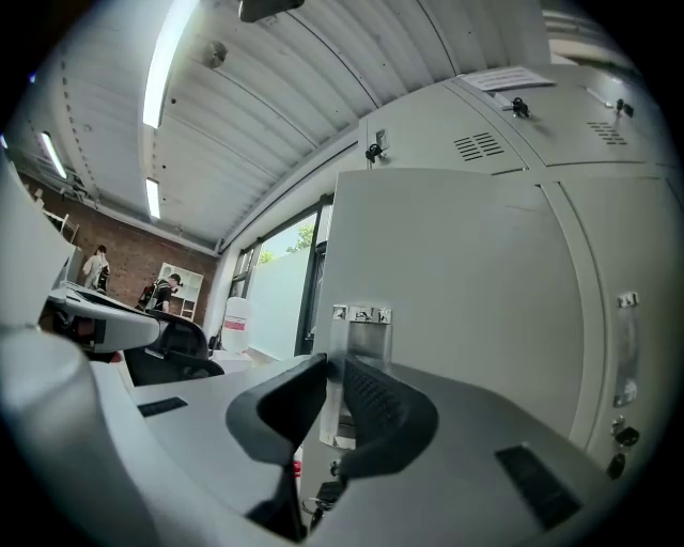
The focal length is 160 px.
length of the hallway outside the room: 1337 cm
1. Which one is more in the foreground, the shiny latch plate near <363, 327> or the point at <273, 334>?
the shiny latch plate near <363, 327>
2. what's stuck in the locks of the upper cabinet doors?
keys
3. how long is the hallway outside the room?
1337 cm
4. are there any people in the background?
yes, on the left
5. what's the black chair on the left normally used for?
sitting on
